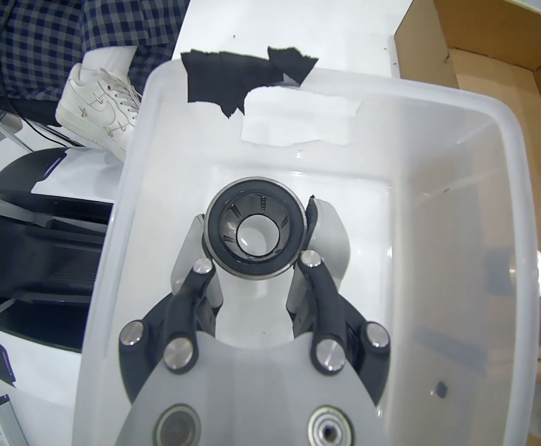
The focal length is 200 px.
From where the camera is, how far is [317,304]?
0.07 meters

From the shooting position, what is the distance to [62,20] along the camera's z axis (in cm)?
28.1

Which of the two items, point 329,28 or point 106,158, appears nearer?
point 329,28

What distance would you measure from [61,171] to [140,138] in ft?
1.76

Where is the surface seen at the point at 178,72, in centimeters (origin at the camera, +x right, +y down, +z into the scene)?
(-4.2, -7.4, 10.0)

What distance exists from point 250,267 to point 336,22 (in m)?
0.31

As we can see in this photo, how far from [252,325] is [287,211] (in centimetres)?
11.1

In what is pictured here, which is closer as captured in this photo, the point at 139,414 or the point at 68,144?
the point at 139,414

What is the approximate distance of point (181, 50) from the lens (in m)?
0.23

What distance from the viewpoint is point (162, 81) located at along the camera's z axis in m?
0.10

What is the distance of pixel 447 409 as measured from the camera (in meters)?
0.10

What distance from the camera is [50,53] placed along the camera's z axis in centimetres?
30.3

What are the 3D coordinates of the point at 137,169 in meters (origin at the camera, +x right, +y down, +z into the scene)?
(-0.061, -0.023, 0.099)

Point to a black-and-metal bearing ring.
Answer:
(220, 254)

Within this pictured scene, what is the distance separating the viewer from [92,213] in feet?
1.57

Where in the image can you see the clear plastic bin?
(503, 127)

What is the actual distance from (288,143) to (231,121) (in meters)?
0.05

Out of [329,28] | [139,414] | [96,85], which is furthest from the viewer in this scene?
[96,85]

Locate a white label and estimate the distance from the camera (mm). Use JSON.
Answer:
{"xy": [296, 121], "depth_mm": 127}

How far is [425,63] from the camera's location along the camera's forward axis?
0.552 feet
